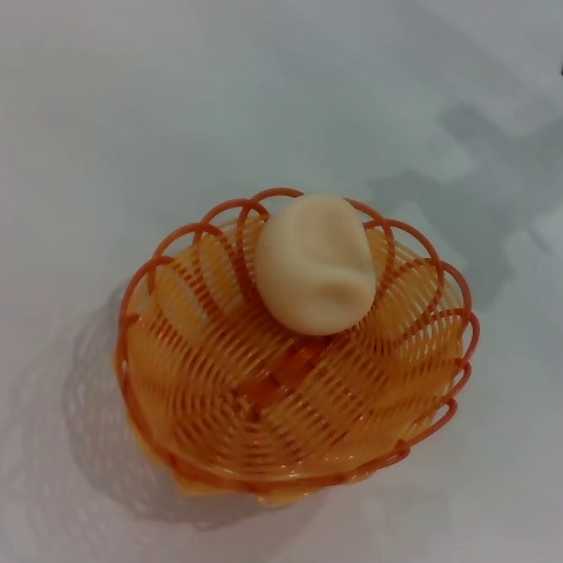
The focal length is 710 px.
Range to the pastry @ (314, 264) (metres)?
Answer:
0.300m
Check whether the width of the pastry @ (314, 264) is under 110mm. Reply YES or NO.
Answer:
YES
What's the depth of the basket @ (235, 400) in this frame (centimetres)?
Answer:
28.5cm
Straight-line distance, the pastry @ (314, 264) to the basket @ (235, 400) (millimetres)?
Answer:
65mm
